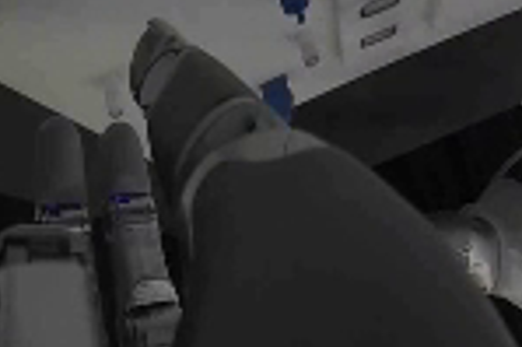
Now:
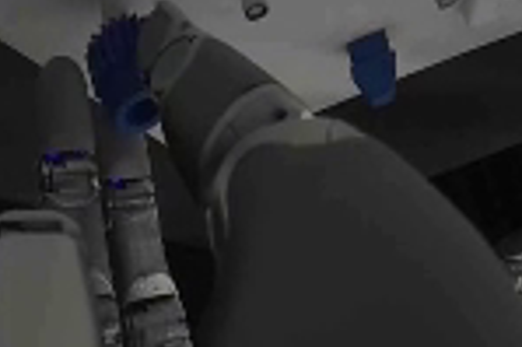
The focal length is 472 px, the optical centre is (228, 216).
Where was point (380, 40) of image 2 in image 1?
[282, 81]
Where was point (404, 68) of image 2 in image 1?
[300, 98]
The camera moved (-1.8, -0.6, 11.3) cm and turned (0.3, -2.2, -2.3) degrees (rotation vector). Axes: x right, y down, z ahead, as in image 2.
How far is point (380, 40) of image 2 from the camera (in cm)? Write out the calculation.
In image 1: (282, 81)
Lens distortion: too large to triangulate
Estimated depth ≈ 19.5 cm
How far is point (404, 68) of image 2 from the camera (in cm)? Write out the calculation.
In image 1: (300, 98)
Lens distortion: too large to triangulate
Estimated depth ≈ 24.7 cm
